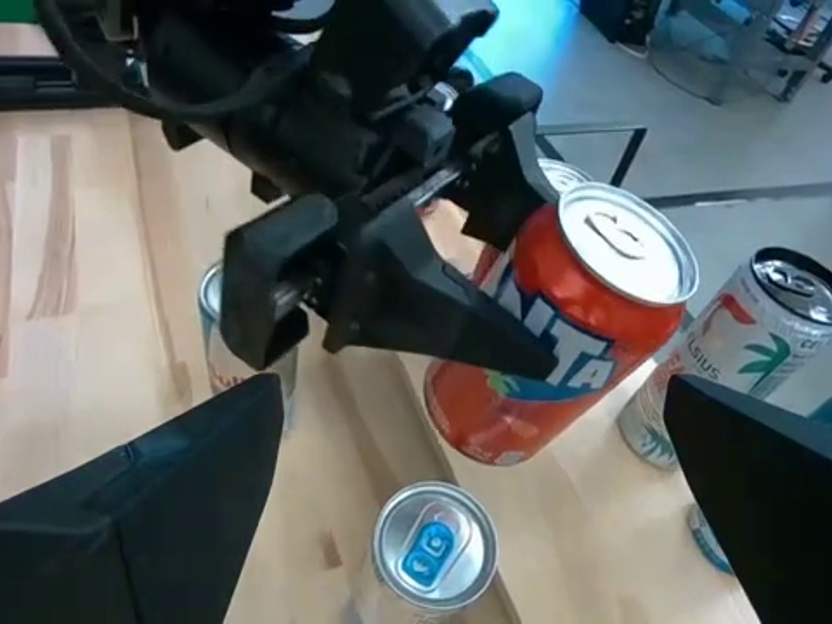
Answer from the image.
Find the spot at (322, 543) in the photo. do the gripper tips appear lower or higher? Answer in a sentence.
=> The gripper tips are higher in the photo.
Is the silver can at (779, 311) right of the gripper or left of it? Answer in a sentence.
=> The answer is right.
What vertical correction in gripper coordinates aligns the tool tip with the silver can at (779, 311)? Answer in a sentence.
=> The gripper should go 0.041 m down.
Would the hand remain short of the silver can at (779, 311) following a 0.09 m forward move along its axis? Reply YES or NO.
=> YES
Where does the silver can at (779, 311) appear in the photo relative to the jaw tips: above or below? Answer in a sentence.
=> The silver can at (779, 311) appears above the jaw tips in the photo.
